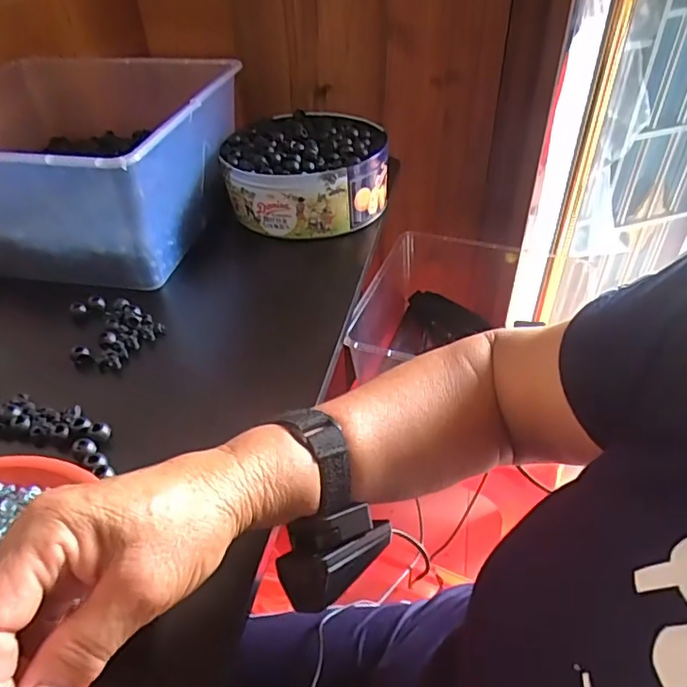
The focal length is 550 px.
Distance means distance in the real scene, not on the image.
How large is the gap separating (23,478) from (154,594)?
0.638ft

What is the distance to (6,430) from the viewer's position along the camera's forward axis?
0.411 m

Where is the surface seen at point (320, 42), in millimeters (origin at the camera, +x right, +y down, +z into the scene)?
(-33, -424, 779)

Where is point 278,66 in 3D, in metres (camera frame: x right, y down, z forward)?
(-0.089, -0.379, 0.754)

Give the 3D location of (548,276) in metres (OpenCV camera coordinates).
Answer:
(0.318, -0.105, 0.859)

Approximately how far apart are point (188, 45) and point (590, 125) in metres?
0.653

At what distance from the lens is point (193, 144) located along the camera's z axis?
0.571 meters

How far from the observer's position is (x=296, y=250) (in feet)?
2.030

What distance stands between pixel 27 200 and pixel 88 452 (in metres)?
0.244

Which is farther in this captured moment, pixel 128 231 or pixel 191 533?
pixel 128 231

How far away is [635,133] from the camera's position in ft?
2.579

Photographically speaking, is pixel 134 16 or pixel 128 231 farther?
pixel 134 16

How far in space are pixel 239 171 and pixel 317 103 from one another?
0.316 meters

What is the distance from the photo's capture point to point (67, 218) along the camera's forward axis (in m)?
0.495

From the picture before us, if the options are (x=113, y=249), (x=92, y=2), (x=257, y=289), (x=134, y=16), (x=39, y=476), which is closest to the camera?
(x=39, y=476)

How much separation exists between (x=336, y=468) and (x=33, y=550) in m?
0.142

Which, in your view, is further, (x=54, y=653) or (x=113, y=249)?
(x=113, y=249)

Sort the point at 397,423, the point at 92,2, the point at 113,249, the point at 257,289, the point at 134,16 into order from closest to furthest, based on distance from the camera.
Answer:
the point at 397,423
the point at 113,249
the point at 257,289
the point at 92,2
the point at 134,16

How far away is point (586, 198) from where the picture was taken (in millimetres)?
848

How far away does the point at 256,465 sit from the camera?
268 mm

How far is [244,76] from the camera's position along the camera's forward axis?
76.5cm

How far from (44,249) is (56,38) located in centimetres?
46.7

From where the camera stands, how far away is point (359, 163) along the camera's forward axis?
60.4 centimetres
